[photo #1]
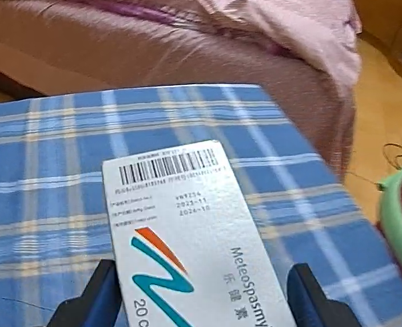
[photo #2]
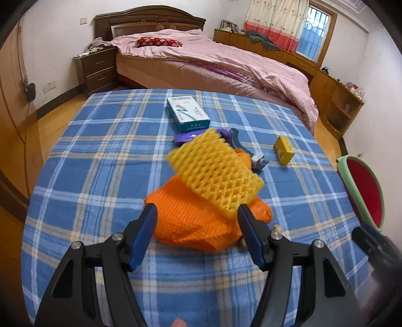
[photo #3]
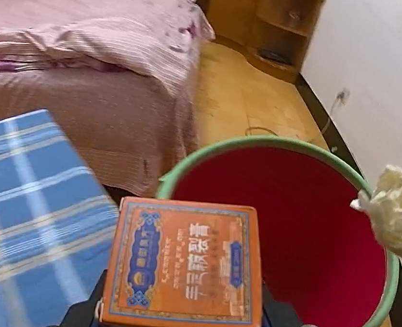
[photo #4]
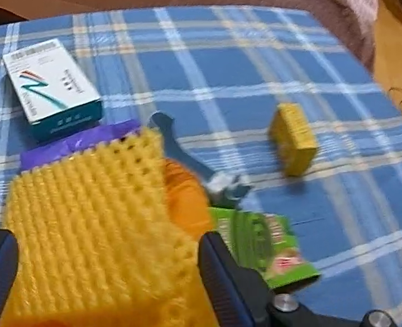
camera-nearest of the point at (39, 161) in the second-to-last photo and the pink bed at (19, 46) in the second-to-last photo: point at (39, 161) in the second-to-last photo
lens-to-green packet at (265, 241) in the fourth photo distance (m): 0.185
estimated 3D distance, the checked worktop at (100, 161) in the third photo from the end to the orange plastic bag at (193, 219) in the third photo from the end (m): 0.148
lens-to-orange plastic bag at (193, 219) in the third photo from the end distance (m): 0.118
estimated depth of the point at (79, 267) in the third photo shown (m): 0.198
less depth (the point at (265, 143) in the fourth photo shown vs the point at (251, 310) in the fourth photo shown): point at (251, 310) in the fourth photo shown
